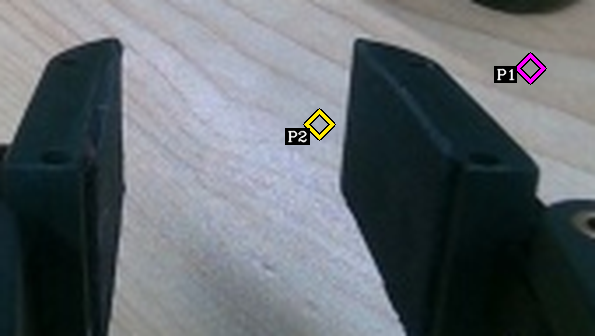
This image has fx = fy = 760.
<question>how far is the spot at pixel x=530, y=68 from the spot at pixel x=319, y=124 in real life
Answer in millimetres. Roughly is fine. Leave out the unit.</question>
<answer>45</answer>
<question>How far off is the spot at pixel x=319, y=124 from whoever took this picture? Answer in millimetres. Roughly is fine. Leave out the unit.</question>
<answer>152</answer>
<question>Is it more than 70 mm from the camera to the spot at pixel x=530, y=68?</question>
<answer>yes</answer>
